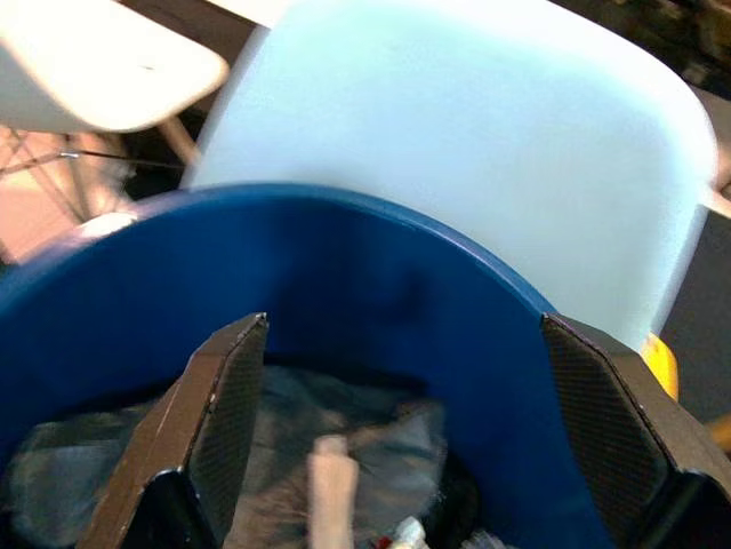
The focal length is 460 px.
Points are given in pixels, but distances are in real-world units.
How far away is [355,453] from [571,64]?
0.914ft

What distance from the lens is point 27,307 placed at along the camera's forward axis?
0.673 feet

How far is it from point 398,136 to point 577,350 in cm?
24.8

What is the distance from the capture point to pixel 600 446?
0.09 metres

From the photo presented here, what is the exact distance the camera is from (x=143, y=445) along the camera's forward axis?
71 mm

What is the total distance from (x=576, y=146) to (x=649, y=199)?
53 millimetres

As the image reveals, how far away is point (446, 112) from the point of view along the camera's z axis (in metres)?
0.31

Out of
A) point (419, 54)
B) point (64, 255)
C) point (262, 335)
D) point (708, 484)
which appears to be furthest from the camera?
point (419, 54)

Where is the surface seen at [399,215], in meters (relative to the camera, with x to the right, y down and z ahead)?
(0.021, -0.036, 0.296)

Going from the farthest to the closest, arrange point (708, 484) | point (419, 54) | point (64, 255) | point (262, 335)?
point (419, 54), point (64, 255), point (262, 335), point (708, 484)

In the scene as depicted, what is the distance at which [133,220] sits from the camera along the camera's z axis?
23.9cm

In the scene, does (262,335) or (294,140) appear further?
(294,140)

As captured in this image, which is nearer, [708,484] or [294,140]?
[708,484]

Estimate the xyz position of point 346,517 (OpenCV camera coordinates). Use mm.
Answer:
(-12, 148, 284)

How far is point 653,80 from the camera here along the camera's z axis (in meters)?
0.26

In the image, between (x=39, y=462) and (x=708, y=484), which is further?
(x=39, y=462)

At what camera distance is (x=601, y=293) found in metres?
0.30

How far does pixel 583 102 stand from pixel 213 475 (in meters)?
0.29

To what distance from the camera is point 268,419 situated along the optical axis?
0.34 metres

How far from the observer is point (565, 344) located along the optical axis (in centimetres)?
10.1

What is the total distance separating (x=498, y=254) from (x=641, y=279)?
0.09 metres

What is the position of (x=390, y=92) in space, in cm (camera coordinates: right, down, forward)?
(1.6, -12.1, 31.3)

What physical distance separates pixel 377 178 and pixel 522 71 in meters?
0.11
